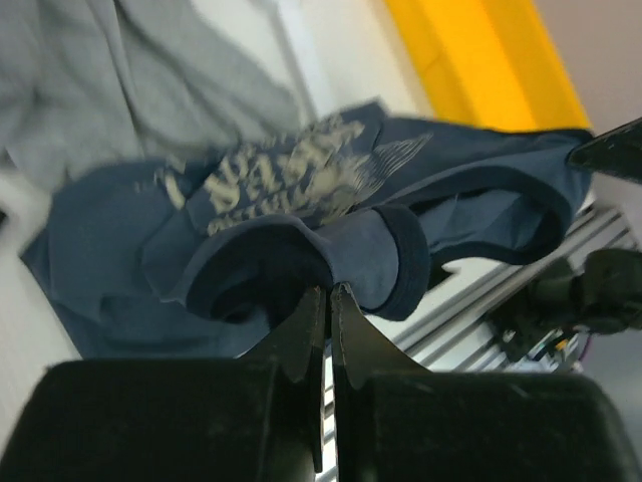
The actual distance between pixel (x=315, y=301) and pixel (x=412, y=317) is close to 340 mm.
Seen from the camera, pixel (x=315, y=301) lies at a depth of 120 mm.
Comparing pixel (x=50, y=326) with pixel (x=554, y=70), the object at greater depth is pixel (x=554, y=70).
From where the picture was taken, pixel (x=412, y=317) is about 438 mm away.
